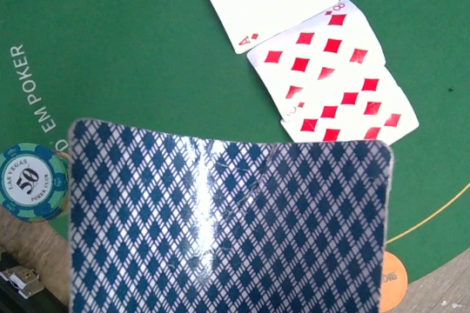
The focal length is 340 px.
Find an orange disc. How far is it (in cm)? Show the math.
Location: (395, 277)
Endpoints: (392, 308), (396, 257)
Size in pixels = √((396 − 392)² + (308 − 257)²) = 51 px
True size ≈ 3.8 cm
Depth = focal length × true size / size in pixels = 340 × 3.8 / 51 = 25.3 cm
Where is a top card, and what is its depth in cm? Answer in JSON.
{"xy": [254, 10], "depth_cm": 24.7}
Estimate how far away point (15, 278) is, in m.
0.239
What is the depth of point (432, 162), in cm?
25.2
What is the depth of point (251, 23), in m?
0.248
